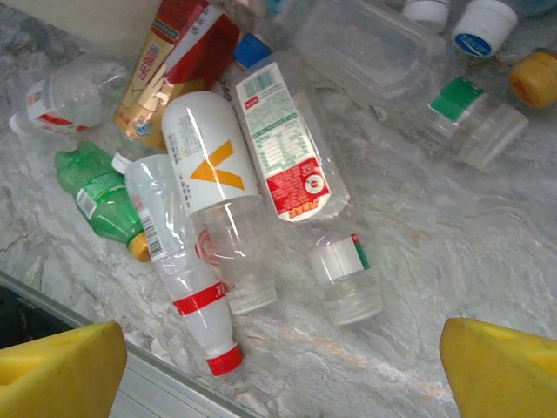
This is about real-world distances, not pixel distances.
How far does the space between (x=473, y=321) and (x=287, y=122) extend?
0.612 ft

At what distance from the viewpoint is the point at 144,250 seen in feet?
1.065

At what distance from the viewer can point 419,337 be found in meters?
0.251

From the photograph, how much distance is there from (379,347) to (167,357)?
224mm

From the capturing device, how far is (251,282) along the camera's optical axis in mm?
273

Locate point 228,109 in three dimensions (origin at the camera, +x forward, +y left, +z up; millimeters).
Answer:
(295, 45, 87)

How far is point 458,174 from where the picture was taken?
0.807 ft

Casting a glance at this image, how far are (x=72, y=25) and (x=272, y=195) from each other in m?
0.270

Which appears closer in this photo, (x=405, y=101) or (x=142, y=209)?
(x=405, y=101)

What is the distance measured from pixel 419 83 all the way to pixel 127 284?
358mm

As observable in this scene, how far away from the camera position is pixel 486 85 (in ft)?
0.791

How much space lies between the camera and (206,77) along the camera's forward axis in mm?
322

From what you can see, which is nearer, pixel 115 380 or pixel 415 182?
pixel 115 380

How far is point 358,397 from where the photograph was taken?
0.268 m

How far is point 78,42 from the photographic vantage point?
45.9cm

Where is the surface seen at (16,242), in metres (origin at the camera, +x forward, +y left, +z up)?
(0.499, 0.390, -0.049)

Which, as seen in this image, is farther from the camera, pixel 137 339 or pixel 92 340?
pixel 137 339

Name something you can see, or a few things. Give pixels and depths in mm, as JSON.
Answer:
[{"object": "red-and-white label", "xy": [283, 139], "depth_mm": 244}]
